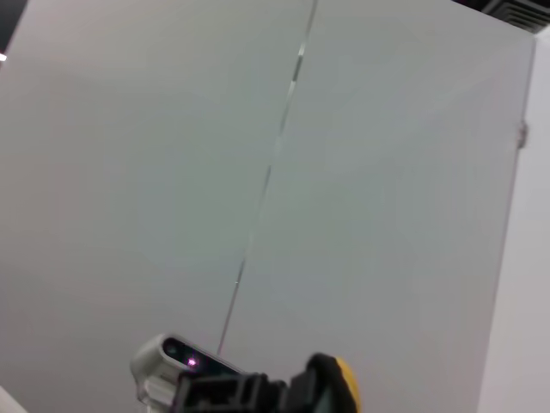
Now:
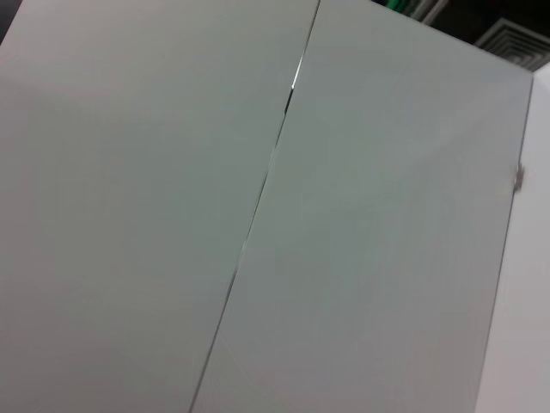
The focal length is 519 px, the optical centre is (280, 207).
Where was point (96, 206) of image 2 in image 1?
[118, 176]
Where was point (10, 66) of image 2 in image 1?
[29, 46]
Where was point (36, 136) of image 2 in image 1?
[58, 111]
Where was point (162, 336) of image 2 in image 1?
[187, 296]
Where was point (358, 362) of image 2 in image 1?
[374, 316]
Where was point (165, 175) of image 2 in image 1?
[181, 144]
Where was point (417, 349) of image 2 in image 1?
[430, 303]
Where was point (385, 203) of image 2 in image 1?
[394, 165]
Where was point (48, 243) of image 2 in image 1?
[75, 212]
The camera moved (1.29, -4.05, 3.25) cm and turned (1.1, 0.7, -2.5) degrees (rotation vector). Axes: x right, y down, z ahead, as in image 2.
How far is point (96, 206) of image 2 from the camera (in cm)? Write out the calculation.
Same point in image 1: (118, 176)
Lens distortion: small
Without the rotation = (118, 176) rotated by (-1.1, -0.7, 2.5) degrees = (112, 179)
Shift in y = 179 − 206 = -27 px
Pixels from centre = 179 − 207 = -28 px
Depth = (focal length × move down − pixels from centre × move ahead) / shift = (519 × (-4.05) − (-28) × 3.25) / (-27) = (-2101.95 − (-91)) / (-27) = -2010.95 / (-27) = 74.5 cm
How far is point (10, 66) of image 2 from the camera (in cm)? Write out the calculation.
Same point in image 1: (29, 46)
Lens distortion: small
Without the rotation = (29, 46) rotated by (-1.1, -0.7, 2.5) degrees = (30, 45)
Shift in y = 45 − 66 = -21 px
Pixels from centre = 45 − 207 = -162 px
Depth = (focal length × move down − pixels from centre × move ahead) / shift = (519 × (-4.05) − (-162) × 3.25) / (-21) = (-2101.95 − (-526.5)) / (-21) = -1575.45 / (-21) = 75.0 cm
